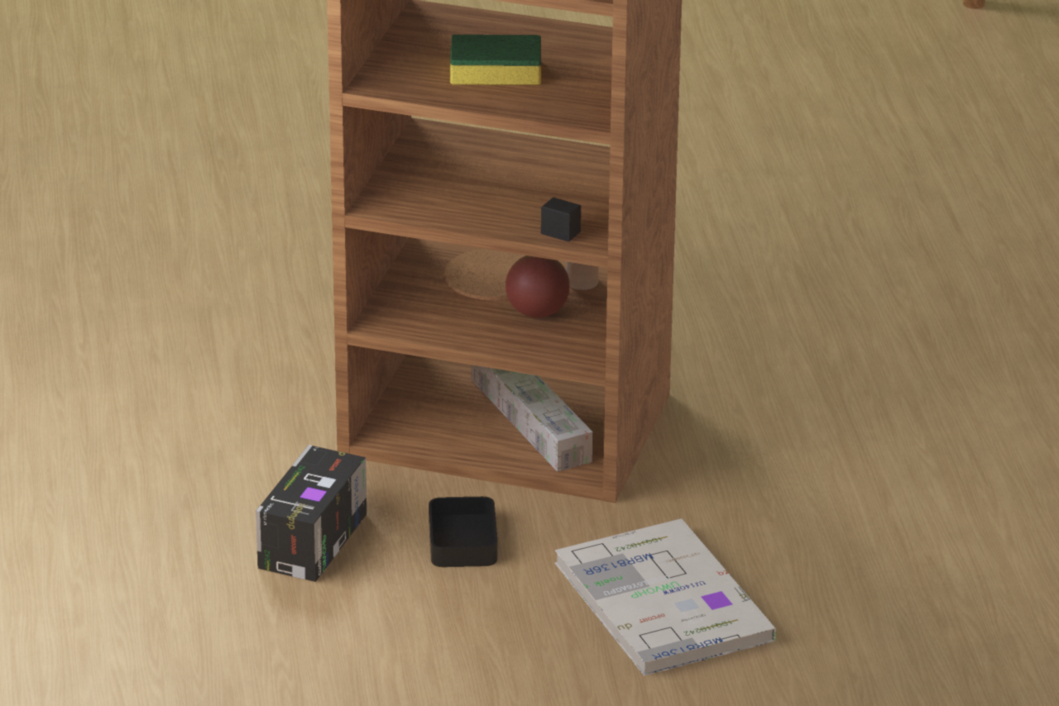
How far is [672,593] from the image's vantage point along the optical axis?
3.838m

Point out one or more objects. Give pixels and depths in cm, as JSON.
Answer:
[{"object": "book", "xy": [664, 597], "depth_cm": 383.3}, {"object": "ball", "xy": [537, 286], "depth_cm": 397.8}]

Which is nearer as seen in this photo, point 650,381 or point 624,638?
point 624,638

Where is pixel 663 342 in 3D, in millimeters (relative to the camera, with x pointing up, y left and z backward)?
(11, -142, -4111)

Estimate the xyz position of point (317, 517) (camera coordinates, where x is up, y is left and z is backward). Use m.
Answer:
(-0.163, 0.210, -3.851)

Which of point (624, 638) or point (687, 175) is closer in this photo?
point (624, 638)

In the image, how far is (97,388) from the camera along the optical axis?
13.727 ft

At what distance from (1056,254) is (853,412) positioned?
426mm

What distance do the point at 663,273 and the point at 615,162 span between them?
28.2 cm

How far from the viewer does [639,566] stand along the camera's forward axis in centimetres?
387.8

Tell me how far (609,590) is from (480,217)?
1.316 ft

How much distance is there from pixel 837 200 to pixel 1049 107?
0.361 m

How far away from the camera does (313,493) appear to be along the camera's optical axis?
12.753 ft

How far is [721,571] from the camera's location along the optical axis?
3871mm

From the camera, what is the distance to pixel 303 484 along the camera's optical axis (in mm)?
3901

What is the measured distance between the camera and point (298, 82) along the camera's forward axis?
188.64 inches

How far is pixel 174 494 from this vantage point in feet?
13.158
